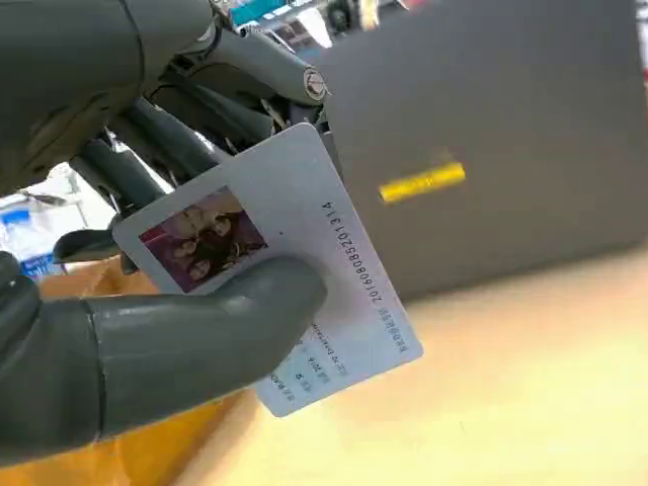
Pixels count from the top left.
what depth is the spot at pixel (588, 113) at 33.5 cm.
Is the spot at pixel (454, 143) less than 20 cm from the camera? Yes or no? No.
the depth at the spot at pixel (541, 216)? 36.5 cm.
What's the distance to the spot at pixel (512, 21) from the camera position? 32.7 cm.
